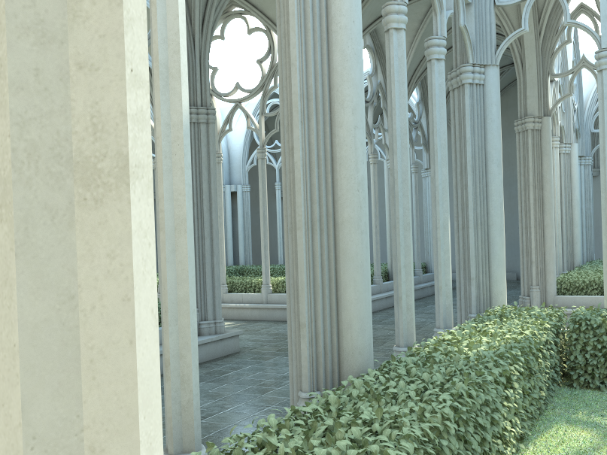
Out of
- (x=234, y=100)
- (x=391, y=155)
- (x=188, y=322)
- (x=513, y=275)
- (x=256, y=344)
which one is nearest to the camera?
(x=188, y=322)

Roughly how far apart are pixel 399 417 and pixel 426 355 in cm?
173

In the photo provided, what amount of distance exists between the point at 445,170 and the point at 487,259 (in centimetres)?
186

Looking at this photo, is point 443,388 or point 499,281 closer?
point 443,388

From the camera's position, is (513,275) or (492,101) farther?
(513,275)

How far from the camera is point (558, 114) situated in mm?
15536

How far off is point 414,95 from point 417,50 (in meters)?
4.94

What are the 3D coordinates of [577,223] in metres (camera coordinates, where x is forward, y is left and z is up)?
(16.81, -6.99, 0.10)

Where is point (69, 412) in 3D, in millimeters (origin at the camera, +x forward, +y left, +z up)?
(657, 229, -181)

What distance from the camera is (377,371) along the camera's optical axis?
15.1ft

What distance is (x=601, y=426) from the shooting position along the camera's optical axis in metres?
5.89

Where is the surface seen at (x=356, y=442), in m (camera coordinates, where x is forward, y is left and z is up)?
(3.54, -0.28, -1.15)

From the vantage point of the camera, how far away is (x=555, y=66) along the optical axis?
15640 mm

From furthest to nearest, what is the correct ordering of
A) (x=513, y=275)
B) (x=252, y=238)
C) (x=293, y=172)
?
1. (x=252, y=238)
2. (x=513, y=275)
3. (x=293, y=172)

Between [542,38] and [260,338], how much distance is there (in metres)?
7.92

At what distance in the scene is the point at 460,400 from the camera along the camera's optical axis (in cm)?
400

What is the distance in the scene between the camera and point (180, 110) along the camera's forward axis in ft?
11.1

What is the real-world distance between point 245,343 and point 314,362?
7744 millimetres

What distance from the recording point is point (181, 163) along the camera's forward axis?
134 inches

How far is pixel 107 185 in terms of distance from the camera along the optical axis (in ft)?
2.20

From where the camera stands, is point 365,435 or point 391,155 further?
point 391,155

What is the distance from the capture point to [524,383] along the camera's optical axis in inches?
222

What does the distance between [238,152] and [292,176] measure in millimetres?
22314
